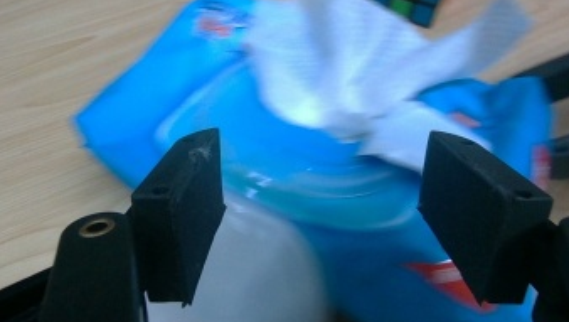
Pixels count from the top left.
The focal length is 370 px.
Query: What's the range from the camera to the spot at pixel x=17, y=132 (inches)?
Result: 9.3 in, roughly.
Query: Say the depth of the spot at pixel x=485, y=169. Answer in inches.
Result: The depth is 3.1 in.
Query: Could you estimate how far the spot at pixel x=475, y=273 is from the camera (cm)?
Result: Estimated at 7.8 cm.
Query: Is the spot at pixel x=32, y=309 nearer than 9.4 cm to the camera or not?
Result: Yes.
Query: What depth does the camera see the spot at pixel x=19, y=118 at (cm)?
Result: 24.3 cm from the camera.
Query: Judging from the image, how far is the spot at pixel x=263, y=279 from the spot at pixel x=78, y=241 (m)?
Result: I'd say 0.116 m.
